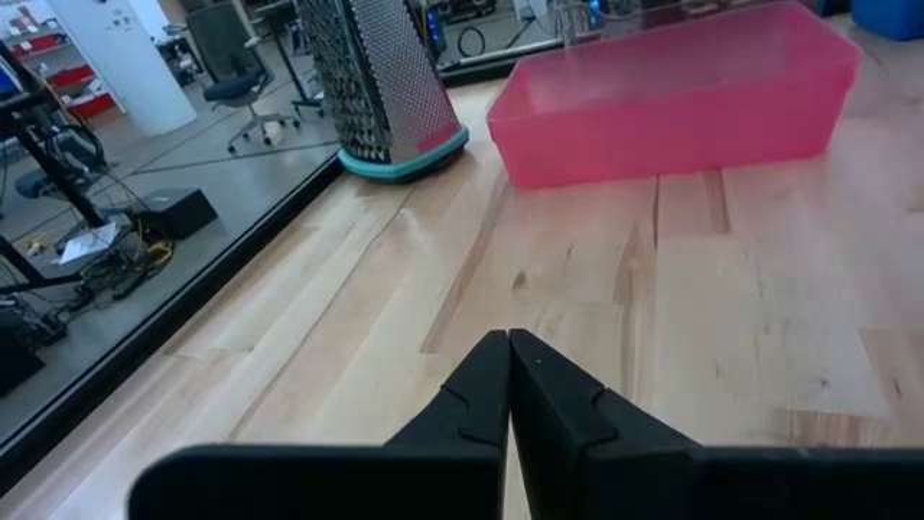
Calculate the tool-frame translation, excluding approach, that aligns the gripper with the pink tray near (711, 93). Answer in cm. 15.4 cm to the right, 5.7 cm up.
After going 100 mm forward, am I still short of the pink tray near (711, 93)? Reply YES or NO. YES.
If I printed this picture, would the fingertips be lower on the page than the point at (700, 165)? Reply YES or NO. YES.
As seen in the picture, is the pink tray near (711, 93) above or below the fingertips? Above.
